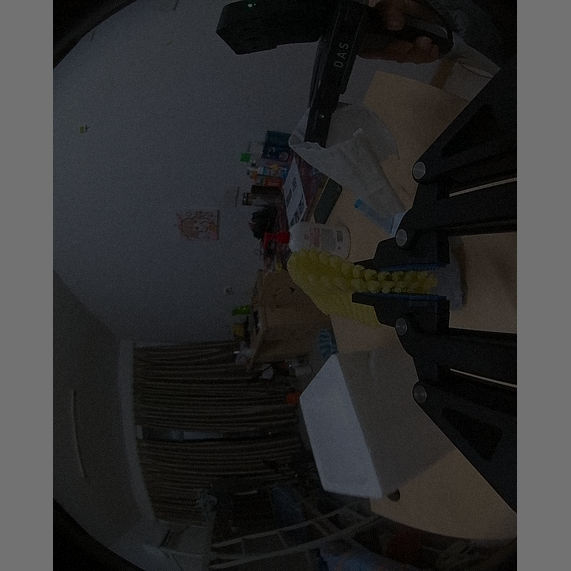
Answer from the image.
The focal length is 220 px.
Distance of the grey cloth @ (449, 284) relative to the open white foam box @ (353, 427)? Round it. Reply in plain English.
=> It's about 0.19 m.
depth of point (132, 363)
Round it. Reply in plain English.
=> Maybe 2.69 m.
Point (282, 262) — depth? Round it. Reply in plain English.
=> Approximately 1.08 m.
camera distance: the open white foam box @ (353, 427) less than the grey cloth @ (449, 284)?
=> yep
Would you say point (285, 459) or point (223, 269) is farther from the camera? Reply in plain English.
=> It would be point (285, 459).
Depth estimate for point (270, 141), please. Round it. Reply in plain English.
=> Close to 0.94 m.
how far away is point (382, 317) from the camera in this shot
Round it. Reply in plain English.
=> Point (382, 317) sits about 0.09 m away.
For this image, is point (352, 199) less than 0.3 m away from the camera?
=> nope
